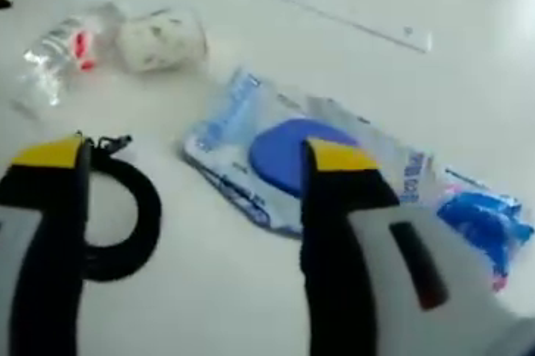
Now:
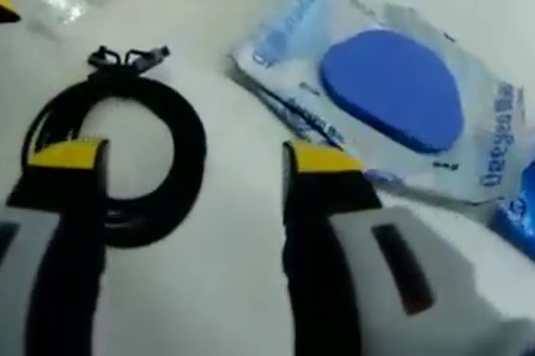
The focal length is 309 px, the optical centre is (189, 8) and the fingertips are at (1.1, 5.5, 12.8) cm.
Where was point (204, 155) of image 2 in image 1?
[160, 217]
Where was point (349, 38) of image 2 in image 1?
[273, 127]
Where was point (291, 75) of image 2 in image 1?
[226, 157]
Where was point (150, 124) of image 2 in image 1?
[119, 193]
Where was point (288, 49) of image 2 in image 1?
[224, 137]
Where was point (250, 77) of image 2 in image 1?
[194, 158]
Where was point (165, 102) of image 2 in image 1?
[130, 177]
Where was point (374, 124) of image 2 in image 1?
[290, 191]
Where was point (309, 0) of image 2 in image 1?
[242, 98]
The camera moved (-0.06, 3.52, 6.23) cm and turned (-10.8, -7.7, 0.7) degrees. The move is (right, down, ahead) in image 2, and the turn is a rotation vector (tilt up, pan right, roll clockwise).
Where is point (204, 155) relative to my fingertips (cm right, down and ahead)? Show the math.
Same point in image 1: (160, 217)
Lens distortion: too large to triangulate
Estimated depth: about 15.5 cm
Right of the camera: about 0.8 cm
Down from the camera: about 8.0 cm
From the fingertips = (right, down, depth) - fingertips = (0.8, 8.0, 15.5) - (1.1, 5.5, 12.8) = (-0.3, 2.5, 2.7) cm
Between the fingers? no
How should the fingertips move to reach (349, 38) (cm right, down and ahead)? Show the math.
Same point in image 1: (273, 127)
Lens distortion: too large to triangulate
Estimated depth: about 19.1 cm
Right of the camera: about 10.9 cm
Down from the camera: about 2.1 cm
From the fingertips = (right, down, depth) - fingertips = (10.9, 2.1, 19.1) - (1.1, 5.5, 12.8) = (9.8, -3.4, 6.3) cm
Between the fingers? no
